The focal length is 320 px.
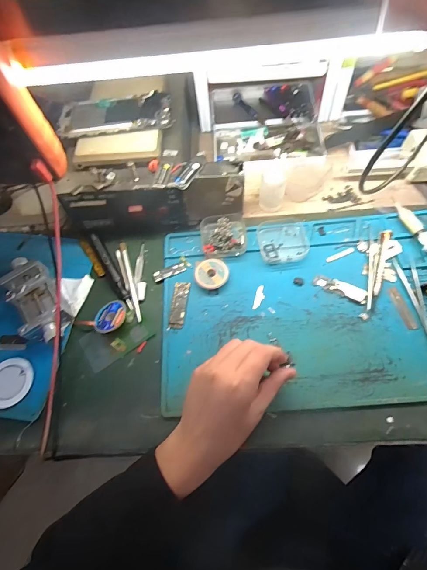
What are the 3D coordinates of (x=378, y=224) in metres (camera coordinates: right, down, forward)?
(0.230, -0.085, 0.447)

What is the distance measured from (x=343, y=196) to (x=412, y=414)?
30.4cm

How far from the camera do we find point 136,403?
1.212 ft

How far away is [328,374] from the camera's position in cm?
36.5

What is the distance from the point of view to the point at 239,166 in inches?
16.48

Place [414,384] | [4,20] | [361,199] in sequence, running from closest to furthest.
1. [4,20]
2. [414,384]
3. [361,199]

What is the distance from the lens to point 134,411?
0.365 metres

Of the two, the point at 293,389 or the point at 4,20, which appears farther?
the point at 293,389

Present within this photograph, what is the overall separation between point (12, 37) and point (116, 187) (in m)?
0.171

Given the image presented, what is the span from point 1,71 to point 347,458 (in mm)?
758

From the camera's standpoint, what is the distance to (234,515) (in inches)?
17.50

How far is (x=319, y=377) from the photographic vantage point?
14.35 inches

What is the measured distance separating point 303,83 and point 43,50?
477mm

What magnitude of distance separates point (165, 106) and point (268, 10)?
17.6 centimetres

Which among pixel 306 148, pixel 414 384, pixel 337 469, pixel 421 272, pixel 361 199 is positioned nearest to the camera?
pixel 414 384

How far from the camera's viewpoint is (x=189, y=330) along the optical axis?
0.403m

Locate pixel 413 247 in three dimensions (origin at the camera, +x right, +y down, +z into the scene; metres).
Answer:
(0.260, -0.049, 0.419)

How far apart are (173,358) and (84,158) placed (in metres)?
0.277

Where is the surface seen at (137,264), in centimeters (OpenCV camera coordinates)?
(-10.7, -2.9, 45.5)

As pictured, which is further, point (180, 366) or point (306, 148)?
point (306, 148)

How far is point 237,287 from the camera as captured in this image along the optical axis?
42.2 centimetres

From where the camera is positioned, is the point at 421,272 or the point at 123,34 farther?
the point at 421,272

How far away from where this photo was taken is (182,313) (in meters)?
0.411
